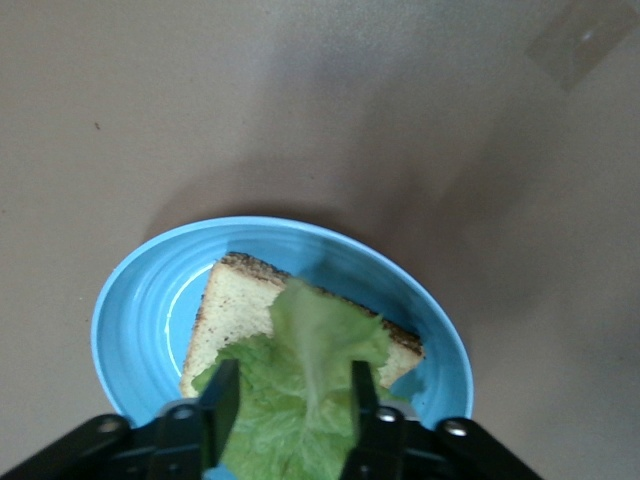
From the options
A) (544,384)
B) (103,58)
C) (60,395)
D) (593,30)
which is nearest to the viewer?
(593,30)

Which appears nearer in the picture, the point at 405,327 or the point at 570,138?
the point at 570,138

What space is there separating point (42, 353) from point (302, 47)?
0.849 ft

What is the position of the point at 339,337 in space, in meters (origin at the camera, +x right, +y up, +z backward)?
(0.007, -0.040, -0.162)

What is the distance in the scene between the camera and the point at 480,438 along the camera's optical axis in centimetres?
10.3

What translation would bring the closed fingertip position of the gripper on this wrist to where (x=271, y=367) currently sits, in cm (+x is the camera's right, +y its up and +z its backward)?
(-1.3, 0.2, -1.4)

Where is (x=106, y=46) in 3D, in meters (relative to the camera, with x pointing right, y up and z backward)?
(-0.093, 0.084, -0.165)

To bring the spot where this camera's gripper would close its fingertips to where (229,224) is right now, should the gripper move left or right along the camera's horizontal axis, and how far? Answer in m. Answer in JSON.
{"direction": "left", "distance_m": 0.029}

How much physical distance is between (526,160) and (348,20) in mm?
91

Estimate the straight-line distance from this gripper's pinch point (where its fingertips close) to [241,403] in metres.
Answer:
0.04

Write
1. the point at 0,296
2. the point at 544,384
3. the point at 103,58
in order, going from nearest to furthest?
the point at 103,58
the point at 544,384
the point at 0,296

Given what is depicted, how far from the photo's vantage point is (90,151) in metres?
0.19

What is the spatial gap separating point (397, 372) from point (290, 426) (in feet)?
0.19

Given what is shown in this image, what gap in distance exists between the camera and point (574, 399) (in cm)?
20.7

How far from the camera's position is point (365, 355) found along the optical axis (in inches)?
6.30

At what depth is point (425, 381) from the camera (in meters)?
0.20

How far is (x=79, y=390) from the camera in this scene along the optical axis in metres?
0.27

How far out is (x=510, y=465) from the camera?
93 millimetres

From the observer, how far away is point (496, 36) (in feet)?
0.46

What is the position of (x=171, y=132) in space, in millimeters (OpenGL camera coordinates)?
(-70, 50, -178)

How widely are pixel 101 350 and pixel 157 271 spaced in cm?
6.3

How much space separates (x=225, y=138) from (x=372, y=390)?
12.3 centimetres

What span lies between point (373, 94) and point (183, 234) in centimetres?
10.1

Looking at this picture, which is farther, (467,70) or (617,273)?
(617,273)

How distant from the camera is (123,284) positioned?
0.19 metres

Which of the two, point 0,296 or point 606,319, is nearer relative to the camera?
point 606,319

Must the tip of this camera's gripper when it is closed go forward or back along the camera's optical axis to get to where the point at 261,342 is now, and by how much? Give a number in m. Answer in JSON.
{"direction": "forward", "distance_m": 0.031}
